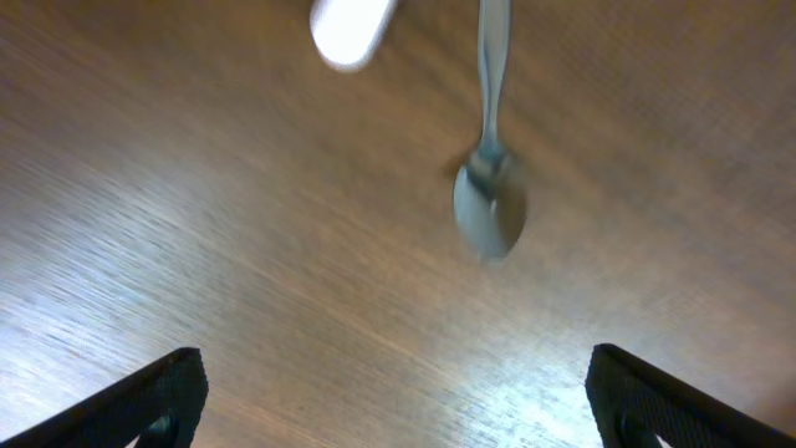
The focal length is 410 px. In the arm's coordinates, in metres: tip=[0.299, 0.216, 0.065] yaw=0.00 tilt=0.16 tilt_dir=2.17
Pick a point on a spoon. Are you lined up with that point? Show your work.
Spoon: pixel (490, 207)
Where the gripper would land: (414, 248)
Gap right in the picture ~ 0.029 m
Gap up in the picture ~ 0.019 m
Picture right, in the arm's axes = (cos(yaw), sin(yaw)) = (cos(0.00), sin(0.00)) = (1.000, 0.000)
Picture up, in the arm's axes = (-sin(yaw), cos(yaw)) = (0.000, 1.000)
Move = gap right * picture right + gap up * picture up = 0.029 * (1.000, 0.000) + 0.019 * (0.000, 1.000) = (0.029, 0.019) m
New position = tip + move = (0.299, 0.216) + (0.029, 0.019) = (0.328, 0.235) m
Length of the move = sqrt(0.029**2 + 0.019**2) = 0.035 m
Lined up (within 0.02 m)? 0.035 >= 0.02, so no
